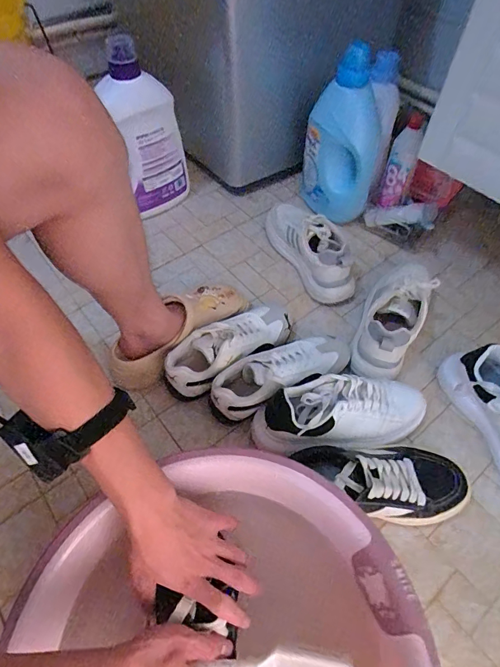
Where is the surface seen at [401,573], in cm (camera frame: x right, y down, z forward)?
(15.7, 24.9, 40.9)

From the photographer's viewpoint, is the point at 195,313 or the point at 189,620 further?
the point at 195,313

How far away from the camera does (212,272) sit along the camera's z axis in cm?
87.7

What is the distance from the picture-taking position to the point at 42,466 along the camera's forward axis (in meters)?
0.37

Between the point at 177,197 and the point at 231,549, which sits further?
the point at 177,197

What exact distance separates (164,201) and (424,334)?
26.27 inches

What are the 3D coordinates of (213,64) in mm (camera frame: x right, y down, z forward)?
(-74, -549, 804)

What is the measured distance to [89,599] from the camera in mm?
415

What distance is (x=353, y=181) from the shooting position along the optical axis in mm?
919

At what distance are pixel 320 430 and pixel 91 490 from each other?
0.36 m

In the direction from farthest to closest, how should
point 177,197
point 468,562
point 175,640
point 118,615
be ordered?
point 177,197
point 468,562
point 118,615
point 175,640

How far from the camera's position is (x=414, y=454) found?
581 mm

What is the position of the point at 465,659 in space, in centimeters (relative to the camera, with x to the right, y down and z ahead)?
(27.0, 40.8, 49.4)

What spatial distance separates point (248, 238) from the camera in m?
0.92

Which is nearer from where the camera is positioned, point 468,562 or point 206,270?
point 468,562

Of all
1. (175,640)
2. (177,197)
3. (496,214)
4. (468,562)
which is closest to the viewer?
(175,640)

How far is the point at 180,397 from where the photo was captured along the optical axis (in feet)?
2.24

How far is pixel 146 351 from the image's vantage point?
2.235 ft

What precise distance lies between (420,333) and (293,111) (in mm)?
538

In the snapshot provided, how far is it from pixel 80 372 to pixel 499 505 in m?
0.62

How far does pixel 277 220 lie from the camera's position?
882mm

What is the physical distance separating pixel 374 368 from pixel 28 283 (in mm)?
564

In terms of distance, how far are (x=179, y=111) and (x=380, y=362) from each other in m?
0.78
